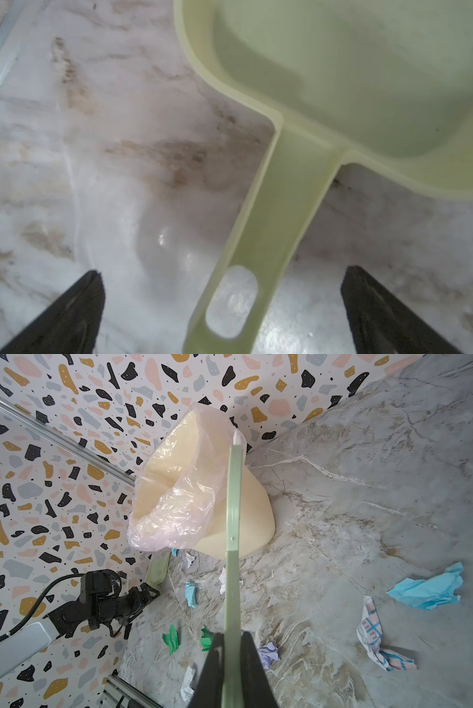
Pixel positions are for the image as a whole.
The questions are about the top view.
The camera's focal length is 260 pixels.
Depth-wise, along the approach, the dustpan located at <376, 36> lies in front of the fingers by 4 cm.
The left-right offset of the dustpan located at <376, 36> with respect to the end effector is 6 cm right.
